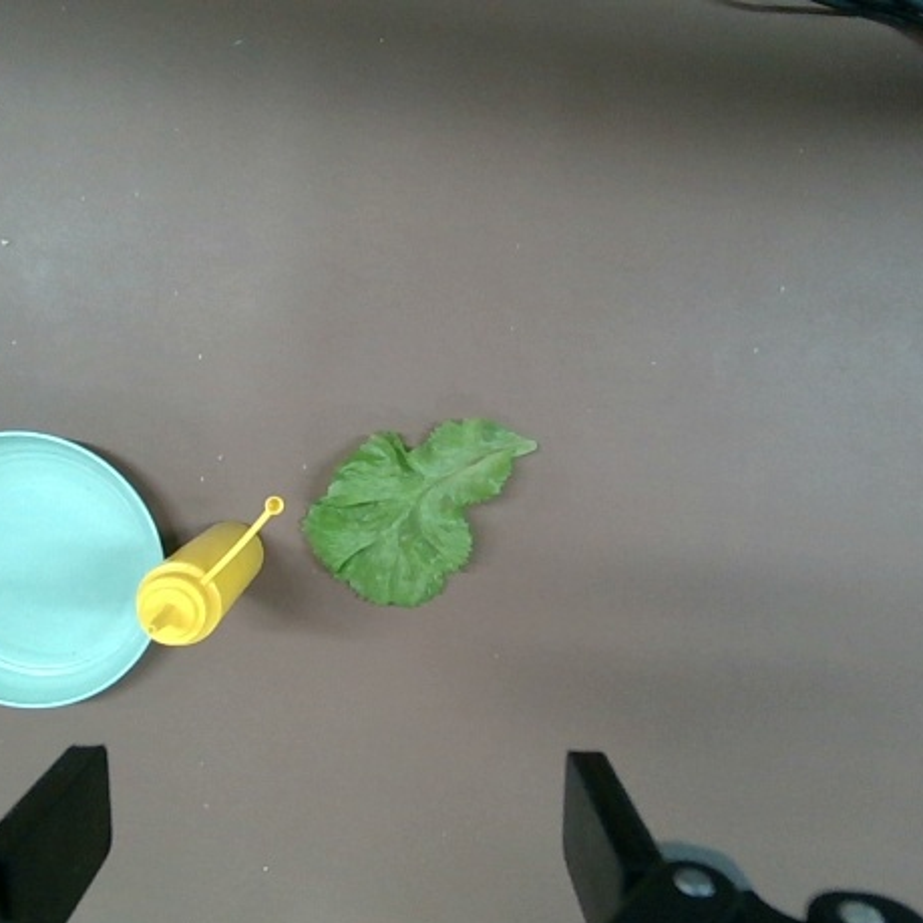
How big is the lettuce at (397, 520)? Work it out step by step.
Physical size ≈ 15.0 cm
Endpoints: (349, 586), (473, 418)
Apparent size = sqrt((473 - 349)^2 + (586 - 418)^2) = 209 px
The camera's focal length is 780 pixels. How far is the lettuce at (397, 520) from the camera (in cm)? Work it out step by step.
Depth = focal length * physical size / apparent size = 780 * 15.0 / 209 = 56.0 cm
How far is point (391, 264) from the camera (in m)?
0.541
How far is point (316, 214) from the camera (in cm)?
53.7
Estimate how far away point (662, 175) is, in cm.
53.4
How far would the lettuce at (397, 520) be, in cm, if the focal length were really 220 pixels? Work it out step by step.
Depth = focal length * physical size / apparent size = 220 * 15.0 / 209 = 15.8 cm
